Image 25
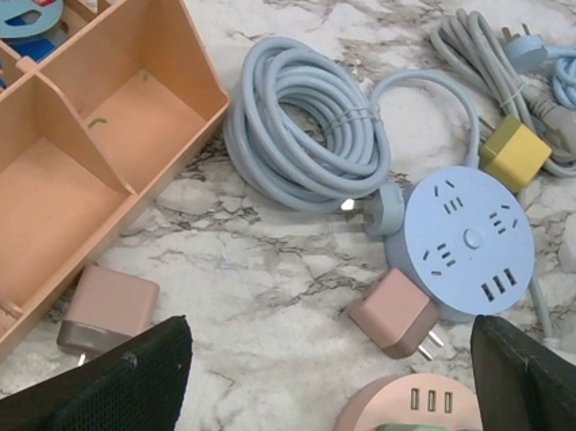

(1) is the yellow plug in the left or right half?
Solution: right
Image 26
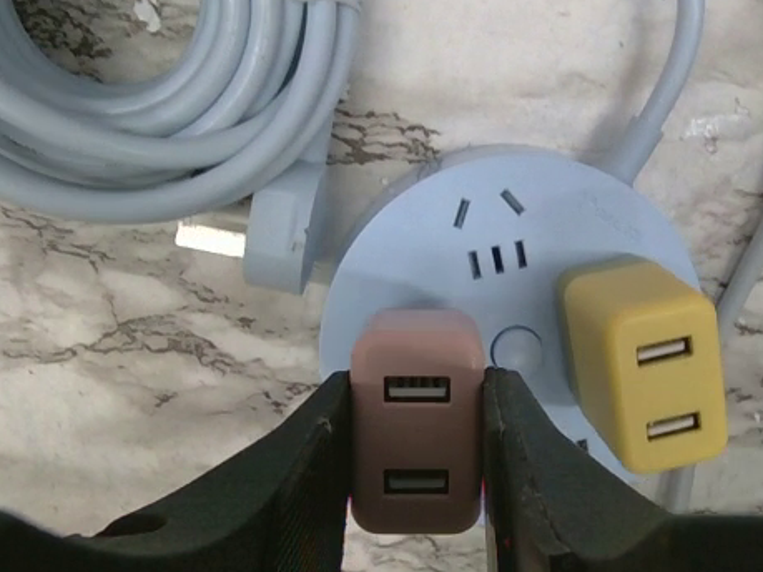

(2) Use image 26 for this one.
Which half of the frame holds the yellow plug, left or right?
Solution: right
